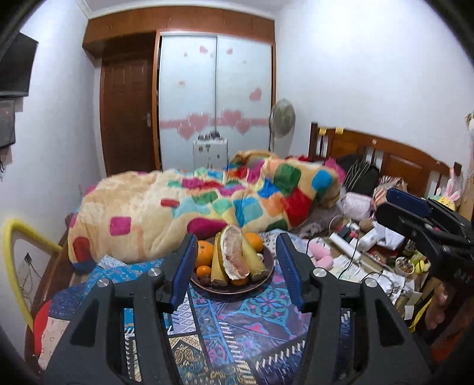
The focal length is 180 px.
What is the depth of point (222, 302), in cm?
29.8
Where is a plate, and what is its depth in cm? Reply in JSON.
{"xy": [269, 261], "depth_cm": 38.6}
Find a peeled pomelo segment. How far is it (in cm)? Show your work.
Location: (233, 262)
Edges: (218, 255), (242, 250)
Size in pixels = sqrt((242 - 218)^2 + (255 - 250)^2) = 25 px
Actual size ≈ 4.7 cm
Distance from the camera = focal length * actual size / size in pixels = 180 * 4.7 / 25 = 33.8 cm
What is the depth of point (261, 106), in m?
2.21
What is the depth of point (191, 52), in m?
1.67
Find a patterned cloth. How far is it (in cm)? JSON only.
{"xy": [135, 217], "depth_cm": 61.0}
